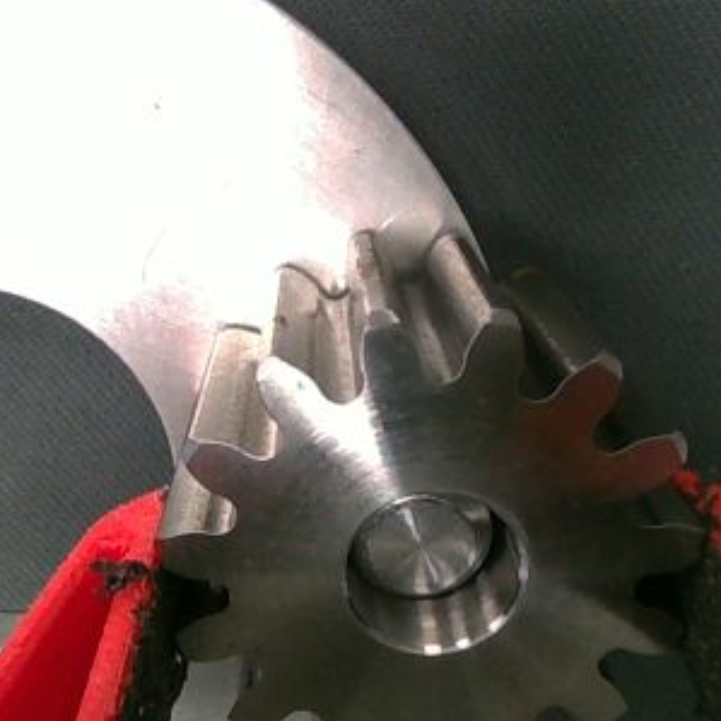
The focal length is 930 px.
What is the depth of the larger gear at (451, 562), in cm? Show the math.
Physical size: about 4.8 cm
Edges: (208, 373), (619, 693)
Size in pixels = sqrt((619 - 208)^2 + (693 - 373)^2) = 521 px
Distance from the camera = focal length * physical size / size in pixels = 930 * 4.8 / 521 = 8.6 cm
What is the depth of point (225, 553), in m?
0.079
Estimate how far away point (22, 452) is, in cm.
12.1
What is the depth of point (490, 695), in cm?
8.3
